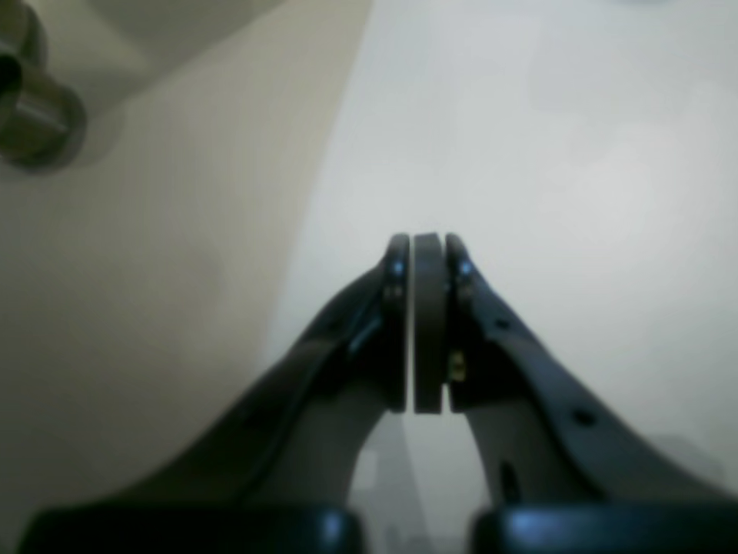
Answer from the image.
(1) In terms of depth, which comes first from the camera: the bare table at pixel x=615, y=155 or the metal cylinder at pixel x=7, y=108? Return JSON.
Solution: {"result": "bare table"}
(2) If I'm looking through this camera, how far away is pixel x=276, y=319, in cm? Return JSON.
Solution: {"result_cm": 22.9}
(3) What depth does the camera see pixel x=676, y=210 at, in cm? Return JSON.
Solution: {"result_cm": 17.6}
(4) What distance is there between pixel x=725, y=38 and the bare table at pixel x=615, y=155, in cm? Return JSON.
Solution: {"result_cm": 7.7}
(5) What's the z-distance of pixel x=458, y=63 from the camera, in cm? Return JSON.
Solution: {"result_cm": 21.6}
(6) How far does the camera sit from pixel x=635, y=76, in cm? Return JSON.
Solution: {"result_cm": 18.9}
